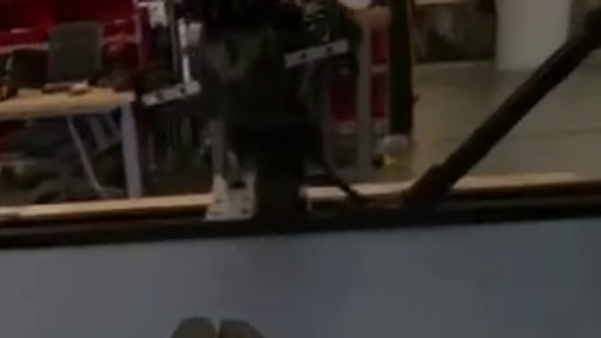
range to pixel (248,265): 67 cm
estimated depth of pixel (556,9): 597 cm
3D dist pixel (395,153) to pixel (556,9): 232 cm
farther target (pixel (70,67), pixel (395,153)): pixel (395,153)
